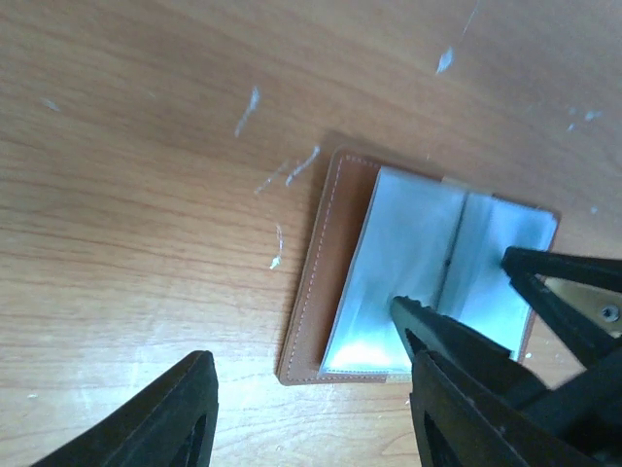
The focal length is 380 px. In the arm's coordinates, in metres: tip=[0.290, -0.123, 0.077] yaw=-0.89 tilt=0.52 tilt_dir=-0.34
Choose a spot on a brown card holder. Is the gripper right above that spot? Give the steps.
Brown card holder: at (353, 172)
Spot straight below the gripper: (242, 296)
Error right in the picture ≈ 0.051 m
Error up in the picture ≈ 0.049 m
Picture right, in the arm's axes = (cos(yaw), sin(yaw)) = (cos(-0.89), sin(-0.89)) = (0.629, -0.777)
Picture up, in the arm's axes = (-sin(yaw), cos(yaw)) = (0.777, 0.629)
Move = error right × picture right + error up × picture up = 0.051 × (0.629, -0.777) + 0.049 × (0.777, 0.629) = (0.070, -0.009) m
Target = tip + move = (0.290, -0.123) + (0.070, -0.009) = (0.360, -0.132) m
Length of the move = √(0.070² + (-0.009)²) = 0.071 m
Lined up (within 0.02 m)? 0.071 ≥ 0.02, so no
